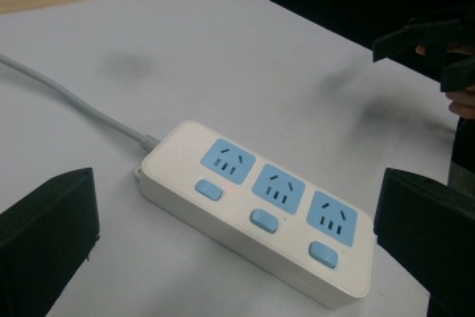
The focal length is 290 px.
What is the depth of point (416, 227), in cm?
6.4
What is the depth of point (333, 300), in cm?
17.4
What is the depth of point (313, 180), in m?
0.259
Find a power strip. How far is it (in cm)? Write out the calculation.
Location: (297, 231)
Edge pixels: (157, 148), (369, 273)
Apparent size = sqrt((369 - 157)^2 + (273 - 148)^2) = 246 px
Actual size ≈ 16.1 cm
Depth = focal length * actual size / apparent size = 290 * 16.1 / 246 = 19.0 cm
